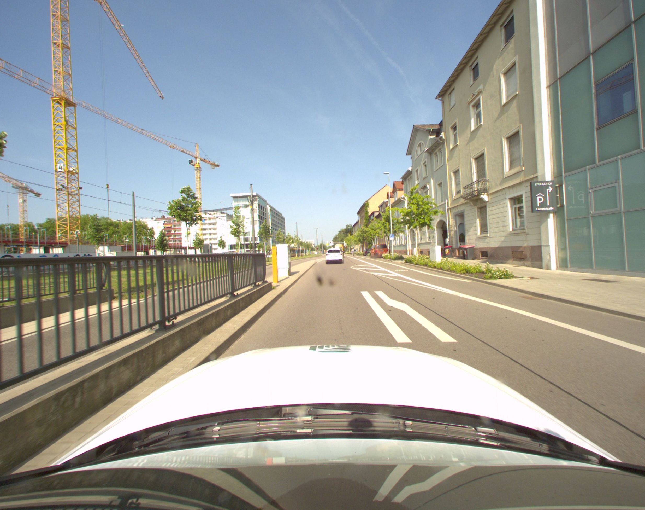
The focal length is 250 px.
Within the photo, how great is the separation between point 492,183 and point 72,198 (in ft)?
211

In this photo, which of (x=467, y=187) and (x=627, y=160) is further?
(x=467, y=187)

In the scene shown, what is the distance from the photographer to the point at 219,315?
15.6ft

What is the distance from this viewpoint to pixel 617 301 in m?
6.38

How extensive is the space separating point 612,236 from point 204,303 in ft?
48.7

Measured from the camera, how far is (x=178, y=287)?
3912 millimetres

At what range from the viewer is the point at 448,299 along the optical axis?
300 inches

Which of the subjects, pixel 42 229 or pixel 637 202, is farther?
pixel 42 229

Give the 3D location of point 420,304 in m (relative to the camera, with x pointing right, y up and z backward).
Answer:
(2.72, -1.35, -7.00)

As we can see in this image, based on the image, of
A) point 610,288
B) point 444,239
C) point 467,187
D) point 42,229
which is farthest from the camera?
point 42,229

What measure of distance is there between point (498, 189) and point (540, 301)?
11.6 meters

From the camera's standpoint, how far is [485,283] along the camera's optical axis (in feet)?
34.5

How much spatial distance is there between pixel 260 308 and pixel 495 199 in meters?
17.3

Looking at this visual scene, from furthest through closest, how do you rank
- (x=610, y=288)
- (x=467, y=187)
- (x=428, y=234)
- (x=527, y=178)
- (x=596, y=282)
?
(x=428, y=234)
(x=467, y=187)
(x=527, y=178)
(x=596, y=282)
(x=610, y=288)

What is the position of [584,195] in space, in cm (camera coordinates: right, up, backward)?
(1157, 257, -1092)

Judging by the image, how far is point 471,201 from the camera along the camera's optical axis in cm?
1873

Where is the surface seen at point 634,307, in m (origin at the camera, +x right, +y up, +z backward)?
(7.23, -1.21, -5.78)

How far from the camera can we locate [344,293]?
352 inches

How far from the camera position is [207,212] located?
30.8 metres

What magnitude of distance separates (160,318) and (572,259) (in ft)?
53.0

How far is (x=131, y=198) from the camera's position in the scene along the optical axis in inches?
1244

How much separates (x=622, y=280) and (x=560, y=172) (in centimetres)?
578

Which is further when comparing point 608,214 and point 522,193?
point 522,193
